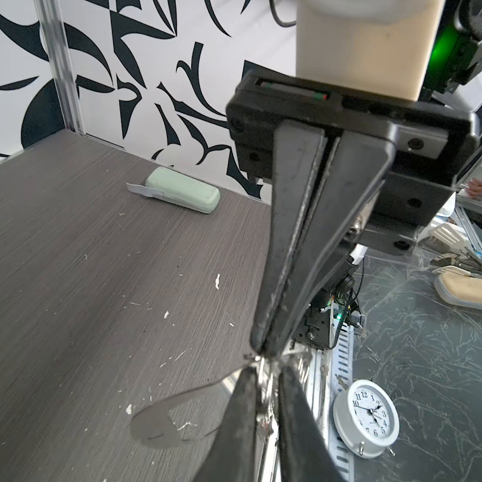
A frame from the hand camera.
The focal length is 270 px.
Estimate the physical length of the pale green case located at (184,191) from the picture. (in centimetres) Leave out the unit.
17.4
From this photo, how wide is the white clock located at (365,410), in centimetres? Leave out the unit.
9.1
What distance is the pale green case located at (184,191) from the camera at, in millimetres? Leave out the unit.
641
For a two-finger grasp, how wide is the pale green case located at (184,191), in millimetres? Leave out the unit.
71
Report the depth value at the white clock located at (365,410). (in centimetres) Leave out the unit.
39.5
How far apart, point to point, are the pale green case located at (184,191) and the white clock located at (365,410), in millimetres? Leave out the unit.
532
